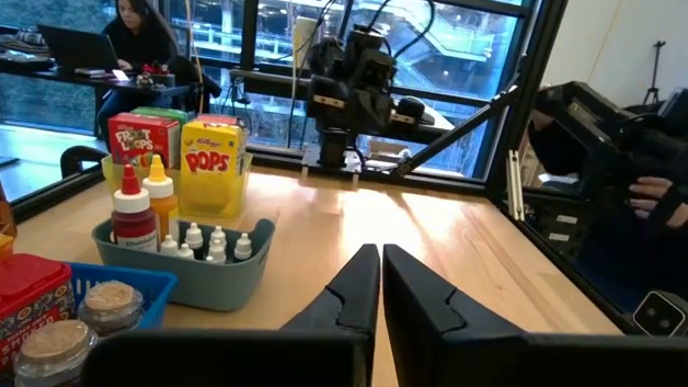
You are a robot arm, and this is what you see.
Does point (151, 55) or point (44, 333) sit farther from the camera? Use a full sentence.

Of the two, point (151, 55) and point (44, 333), the farther is point (151, 55).

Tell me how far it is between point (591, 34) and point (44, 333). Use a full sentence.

Measured point to point, point (591, 34) and point (44, 333) are 3801 mm apart.

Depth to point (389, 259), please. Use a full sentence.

Looking through the camera, point (389, 259) is about 92 mm away.

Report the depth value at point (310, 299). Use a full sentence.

The z-distance from the camera to point (310, 299) is 368 mm.

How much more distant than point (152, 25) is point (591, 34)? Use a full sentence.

Measured from the camera, point (591, 34) sits behind point (152, 25) by 471 mm.

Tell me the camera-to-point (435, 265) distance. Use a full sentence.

In this image, the depth of point (435, 265) is roughly 472 mm.

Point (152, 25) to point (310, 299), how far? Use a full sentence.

The real-world distance between point (152, 25) and point (310, 299) is approximately 2778 mm.

